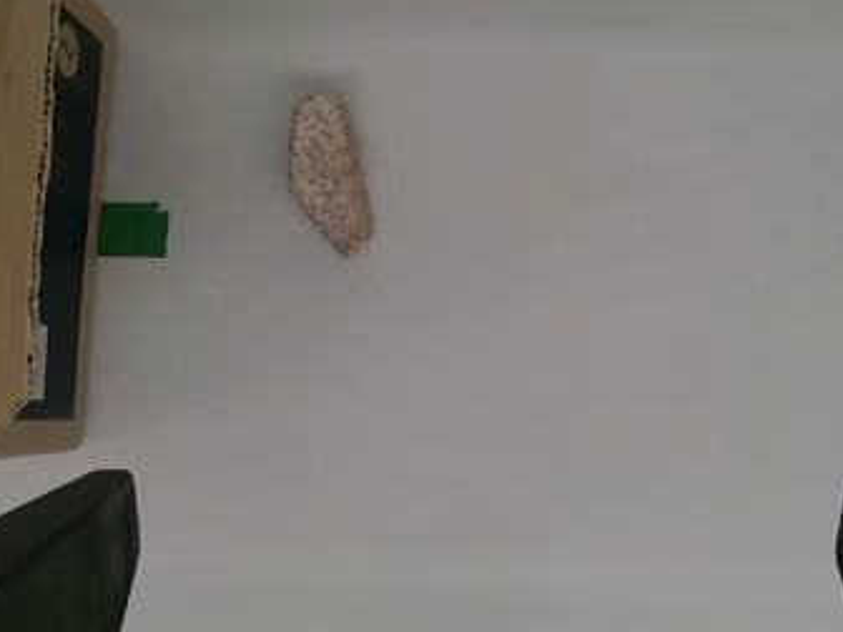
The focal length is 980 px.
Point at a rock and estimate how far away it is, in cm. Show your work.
Pixel: (324, 164)
Edge pixels: (310, 99), (343, 253)
Size in the image = √((343 - 310)² + (253 - 99)²) = 157 px
True size ≈ 6.6 cm
Depth = focal length × true size / size in the image = 980 × 6.6 / 157 = 41.2 cm
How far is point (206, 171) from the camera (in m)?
0.438
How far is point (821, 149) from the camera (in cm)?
42.4
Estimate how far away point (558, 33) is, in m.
0.432
